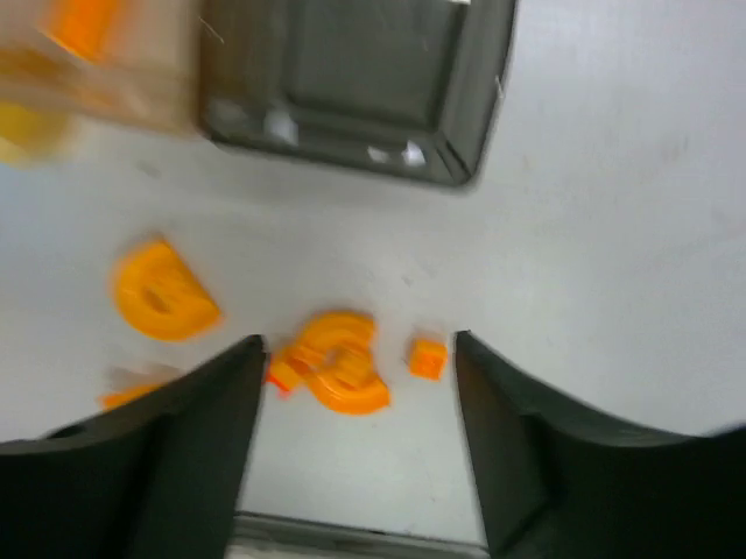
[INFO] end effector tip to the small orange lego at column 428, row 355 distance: 0.083 m
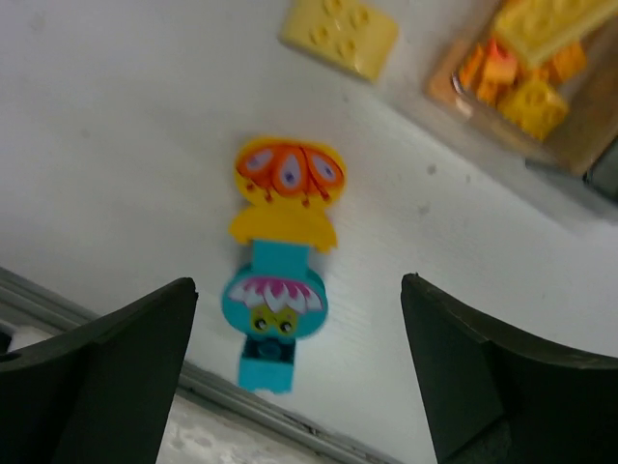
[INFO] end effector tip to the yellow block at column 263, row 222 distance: 0.077 m
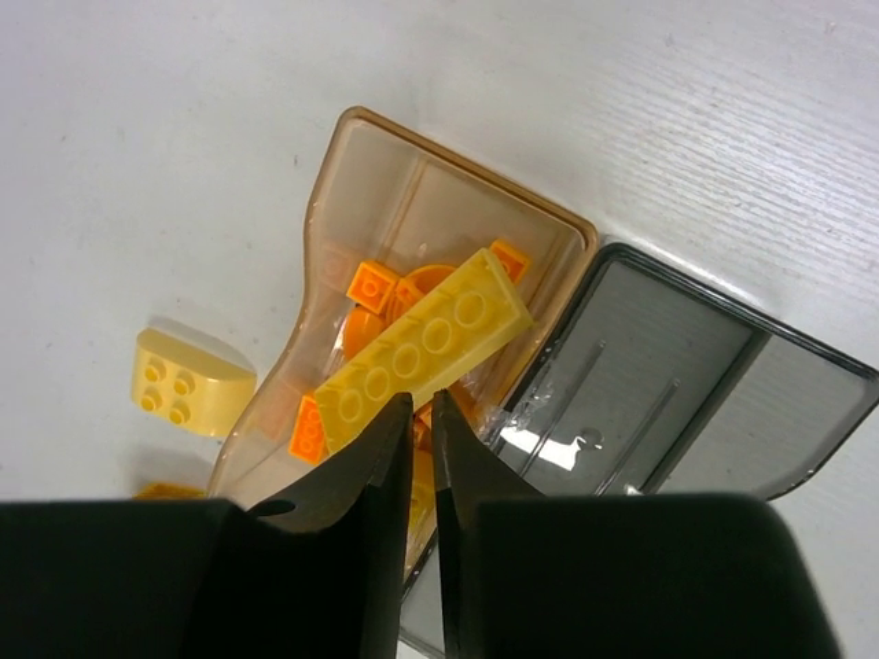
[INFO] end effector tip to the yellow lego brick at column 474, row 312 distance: 0.048 m
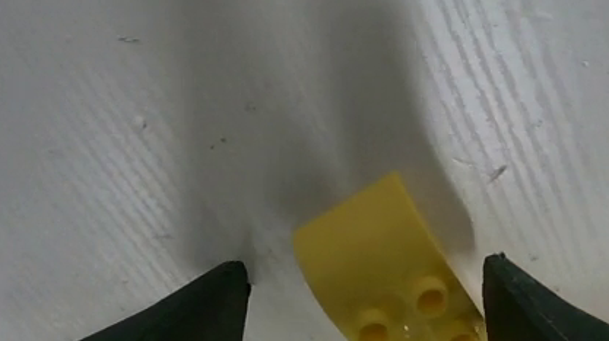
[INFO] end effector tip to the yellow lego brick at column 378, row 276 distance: 0.014 m
